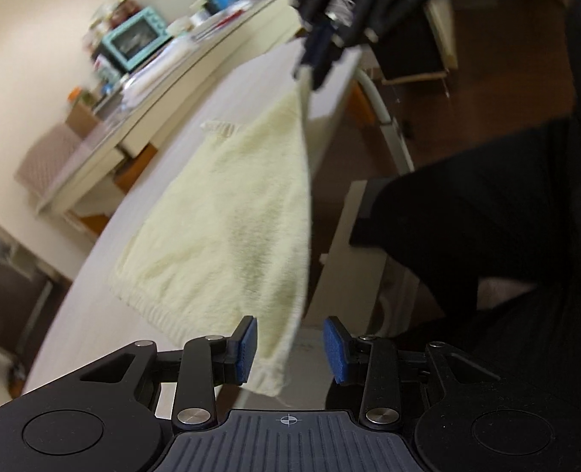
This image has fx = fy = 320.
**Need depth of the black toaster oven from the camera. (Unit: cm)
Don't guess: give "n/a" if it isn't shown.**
n/a

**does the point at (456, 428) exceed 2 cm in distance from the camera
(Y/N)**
Y

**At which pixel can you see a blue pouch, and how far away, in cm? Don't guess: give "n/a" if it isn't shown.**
n/a

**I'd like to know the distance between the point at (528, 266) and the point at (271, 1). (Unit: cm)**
Around 92.1 cm.

